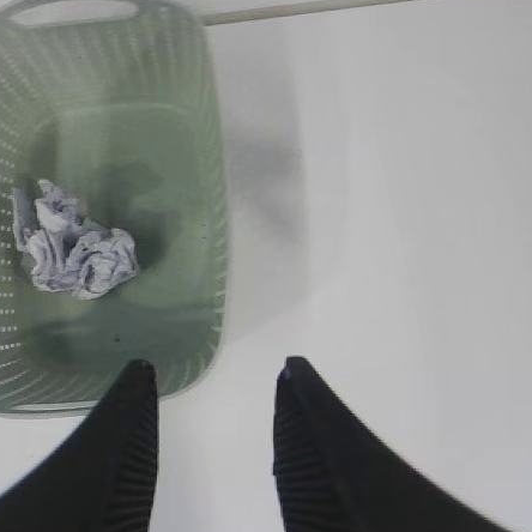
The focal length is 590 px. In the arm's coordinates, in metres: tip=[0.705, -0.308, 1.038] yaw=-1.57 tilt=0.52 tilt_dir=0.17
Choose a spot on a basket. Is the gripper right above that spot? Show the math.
Basket: at (100, 107)
Going straight down, the gripper lands at: (243, 325)
Offset right in the image ~ -0.095 m
Offset up in the image ~ 0.144 m
Image right, in the arm's axes = (cos(yaw), sin(yaw)) = (cos(-1.57), sin(-1.57)) = (0.001, -1.000)
Image up, in the arm's axes = (-sin(yaw), cos(yaw)) = (1.000, 0.001)
Move = offset right * image right + offset up * image up = -0.095 * (0.001, -1.000) + 0.144 * (1.000, 0.001) = (0.144, 0.095) m
Goal = tip + move = (0.705, -0.308) + (0.144, 0.095) = (0.849, -0.213) m
Distance to move = sqrt(0.144**2 + 0.095**2) = 0.173 m
Lined up (within 0.02 m)? 0.173 >= 0.02, so no
